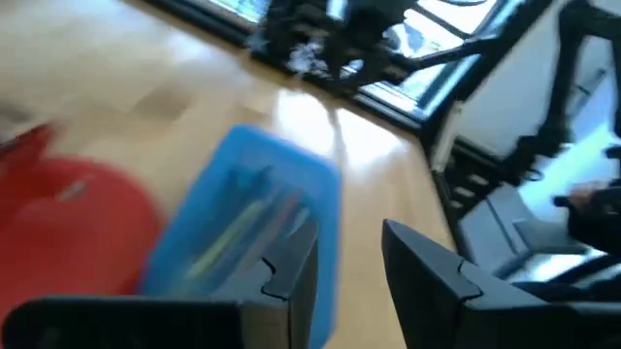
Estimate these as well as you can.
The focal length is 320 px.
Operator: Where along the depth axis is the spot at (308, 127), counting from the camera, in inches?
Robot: Roughly 20.6 in.
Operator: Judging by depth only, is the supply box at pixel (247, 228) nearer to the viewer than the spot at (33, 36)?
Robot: yes
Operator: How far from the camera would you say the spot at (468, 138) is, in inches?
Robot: Roughly 29.3 in from the viewpoint.
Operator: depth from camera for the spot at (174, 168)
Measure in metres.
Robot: It's about 0.334 m away.
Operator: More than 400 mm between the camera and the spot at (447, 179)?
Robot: yes
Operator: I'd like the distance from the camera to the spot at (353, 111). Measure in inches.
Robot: Roughly 25.7 in from the viewpoint.
